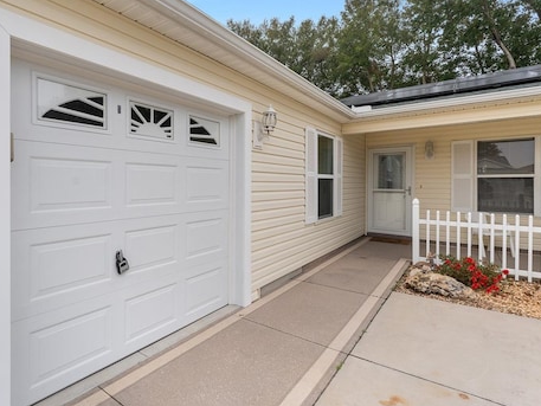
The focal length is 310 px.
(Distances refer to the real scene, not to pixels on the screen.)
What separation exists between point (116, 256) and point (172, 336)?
39.8 inches

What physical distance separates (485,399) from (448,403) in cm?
27

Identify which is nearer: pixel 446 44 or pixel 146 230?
pixel 146 230

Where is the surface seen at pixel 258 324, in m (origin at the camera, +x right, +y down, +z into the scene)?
(-0.14, 1.21, 3.18)

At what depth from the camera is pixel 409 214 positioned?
7517 millimetres

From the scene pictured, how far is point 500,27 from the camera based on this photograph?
11.8 meters

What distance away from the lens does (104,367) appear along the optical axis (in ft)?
7.62

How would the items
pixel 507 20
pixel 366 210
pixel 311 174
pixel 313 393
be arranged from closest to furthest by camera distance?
pixel 313 393 < pixel 311 174 < pixel 366 210 < pixel 507 20

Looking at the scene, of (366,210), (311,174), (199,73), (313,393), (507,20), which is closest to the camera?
(313,393)

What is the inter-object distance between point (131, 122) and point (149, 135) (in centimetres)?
19

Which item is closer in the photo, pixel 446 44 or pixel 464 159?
pixel 464 159

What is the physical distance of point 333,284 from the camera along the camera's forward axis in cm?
445

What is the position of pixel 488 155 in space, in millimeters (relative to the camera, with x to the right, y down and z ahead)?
(4288, -978, 6703)

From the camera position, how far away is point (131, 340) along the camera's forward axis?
8.24 ft

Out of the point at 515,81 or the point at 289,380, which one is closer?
the point at 289,380

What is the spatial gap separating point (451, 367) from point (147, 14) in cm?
354

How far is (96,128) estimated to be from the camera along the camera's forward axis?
6.95 ft

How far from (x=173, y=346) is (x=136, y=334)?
1.12 ft

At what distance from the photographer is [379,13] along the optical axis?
13288 millimetres

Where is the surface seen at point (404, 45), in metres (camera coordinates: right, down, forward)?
(5.43, -6.56, 13.19)

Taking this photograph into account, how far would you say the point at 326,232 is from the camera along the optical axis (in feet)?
19.0

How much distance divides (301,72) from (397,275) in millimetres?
12100

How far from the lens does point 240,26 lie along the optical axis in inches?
565
